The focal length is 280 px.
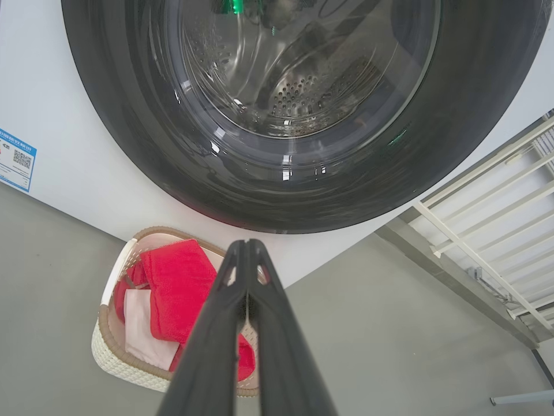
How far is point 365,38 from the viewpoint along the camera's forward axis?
0.34m

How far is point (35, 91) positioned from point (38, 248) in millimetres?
261

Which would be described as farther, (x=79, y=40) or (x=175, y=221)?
(x=175, y=221)

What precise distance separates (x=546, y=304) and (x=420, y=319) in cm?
122.2

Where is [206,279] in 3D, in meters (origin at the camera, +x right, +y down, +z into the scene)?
(-0.113, 0.114, 0.446)

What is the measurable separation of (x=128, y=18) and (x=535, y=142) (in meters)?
1.61

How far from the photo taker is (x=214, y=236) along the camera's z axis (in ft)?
1.70

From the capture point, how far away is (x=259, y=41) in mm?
359

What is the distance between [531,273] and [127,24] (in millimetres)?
2217

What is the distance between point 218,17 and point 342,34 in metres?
0.15

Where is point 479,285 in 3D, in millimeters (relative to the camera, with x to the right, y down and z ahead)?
(1186, 456, 1787)

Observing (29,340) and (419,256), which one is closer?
(29,340)

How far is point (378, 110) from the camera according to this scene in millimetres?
380

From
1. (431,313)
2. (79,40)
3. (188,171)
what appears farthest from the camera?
(431,313)

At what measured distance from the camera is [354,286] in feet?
3.46

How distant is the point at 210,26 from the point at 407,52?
0.771 feet

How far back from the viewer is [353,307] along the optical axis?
969 mm

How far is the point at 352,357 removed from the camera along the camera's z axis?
814 millimetres

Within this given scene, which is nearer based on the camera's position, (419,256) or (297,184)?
(297,184)

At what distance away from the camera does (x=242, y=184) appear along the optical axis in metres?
0.41

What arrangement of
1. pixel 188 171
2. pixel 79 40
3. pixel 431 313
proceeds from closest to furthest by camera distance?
pixel 79 40 → pixel 188 171 → pixel 431 313

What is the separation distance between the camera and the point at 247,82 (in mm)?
389

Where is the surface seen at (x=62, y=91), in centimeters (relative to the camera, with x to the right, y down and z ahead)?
(-28.7, -15.7, 34.1)
